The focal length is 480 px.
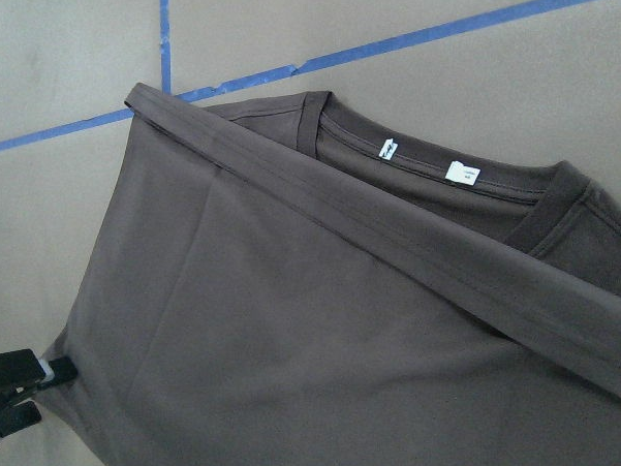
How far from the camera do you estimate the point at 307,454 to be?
34.0 cm

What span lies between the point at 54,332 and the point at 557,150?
0.45 meters

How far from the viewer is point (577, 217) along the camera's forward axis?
28.7 cm

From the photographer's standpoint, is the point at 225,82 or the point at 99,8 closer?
the point at 225,82

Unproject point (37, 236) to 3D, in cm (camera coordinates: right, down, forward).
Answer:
(-27.1, 0.3, 47.4)

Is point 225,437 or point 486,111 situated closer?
point 486,111

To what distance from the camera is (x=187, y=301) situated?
1.294 feet

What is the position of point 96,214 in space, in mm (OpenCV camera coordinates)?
(-200, -17, 446)

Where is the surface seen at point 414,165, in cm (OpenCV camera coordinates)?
(7.2, -4.7, 33.0)

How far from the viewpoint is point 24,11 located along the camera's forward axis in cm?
52.0

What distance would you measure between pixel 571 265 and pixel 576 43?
13.8 cm

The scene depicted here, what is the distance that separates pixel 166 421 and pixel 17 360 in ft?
0.44

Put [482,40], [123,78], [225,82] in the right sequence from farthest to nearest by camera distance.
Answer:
[123,78], [225,82], [482,40]

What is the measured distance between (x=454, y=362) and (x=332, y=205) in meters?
0.13

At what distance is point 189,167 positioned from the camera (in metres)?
0.41

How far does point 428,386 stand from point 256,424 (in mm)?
132

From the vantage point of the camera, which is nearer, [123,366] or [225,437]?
[225,437]

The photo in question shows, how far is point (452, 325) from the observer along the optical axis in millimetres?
311

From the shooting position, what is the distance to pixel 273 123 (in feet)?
1.23

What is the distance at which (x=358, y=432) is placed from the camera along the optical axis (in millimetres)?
327

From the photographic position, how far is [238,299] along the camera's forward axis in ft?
1.23

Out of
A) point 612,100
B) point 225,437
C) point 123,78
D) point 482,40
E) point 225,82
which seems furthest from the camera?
point 123,78

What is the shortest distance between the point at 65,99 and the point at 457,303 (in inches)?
16.58
